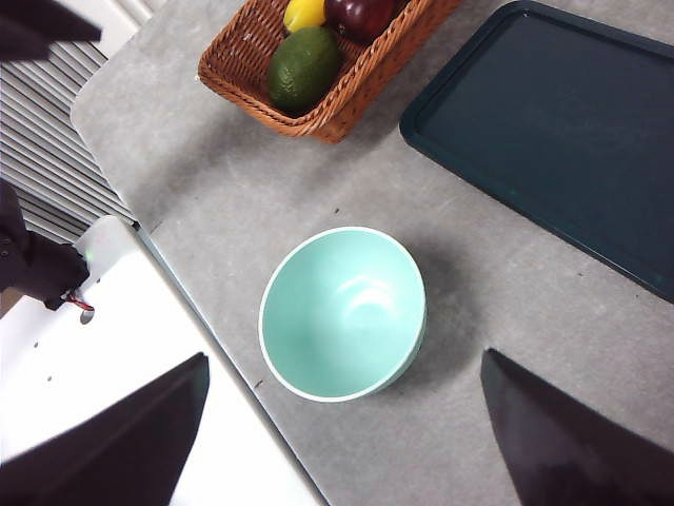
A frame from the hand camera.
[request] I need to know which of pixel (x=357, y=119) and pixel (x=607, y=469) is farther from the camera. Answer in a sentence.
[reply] Pixel (x=357, y=119) is further.
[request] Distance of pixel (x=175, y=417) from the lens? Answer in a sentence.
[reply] I'd say 10.2 centimeters.
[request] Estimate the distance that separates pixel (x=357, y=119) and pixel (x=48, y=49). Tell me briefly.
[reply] Best guess: 24.9 centimeters.
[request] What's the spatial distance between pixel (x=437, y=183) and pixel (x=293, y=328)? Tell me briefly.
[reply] 16.4 centimeters or so.
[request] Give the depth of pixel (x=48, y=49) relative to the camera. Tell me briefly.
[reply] Depth: 27.6 centimeters.
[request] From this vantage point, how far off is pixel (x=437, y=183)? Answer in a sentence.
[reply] It's 38.8 centimeters away.
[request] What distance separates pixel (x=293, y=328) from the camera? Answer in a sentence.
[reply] I'd say 35.1 centimeters.
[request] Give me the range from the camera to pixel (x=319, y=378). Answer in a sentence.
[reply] I'd estimate 32.8 centimeters.
